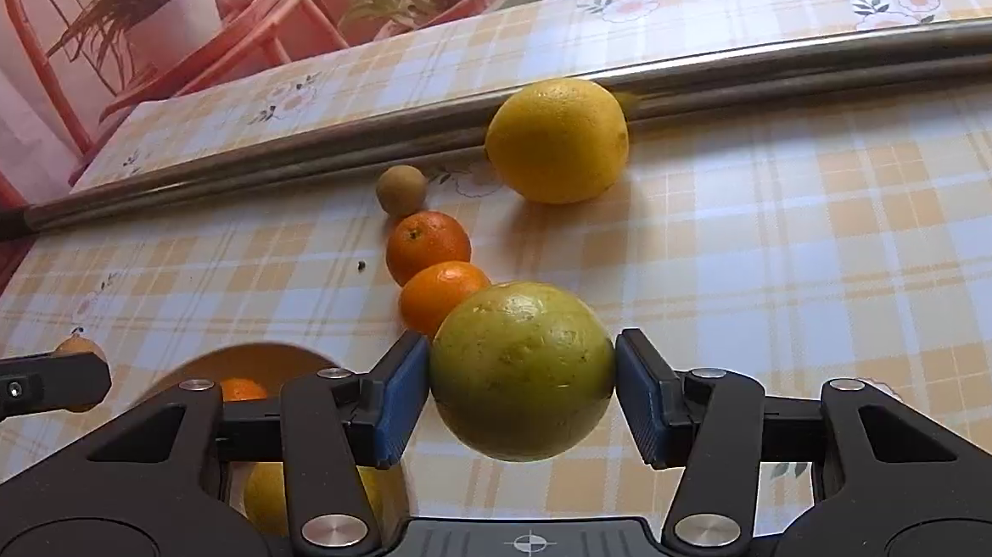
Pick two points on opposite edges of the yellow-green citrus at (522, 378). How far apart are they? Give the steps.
True size ≈ 3.8 cm
Endpoints: (522, 281), (522, 461)
Size in pixels = 461 − 281 = 180 px
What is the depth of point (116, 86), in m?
0.715
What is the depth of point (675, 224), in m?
0.264
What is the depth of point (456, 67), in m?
0.428
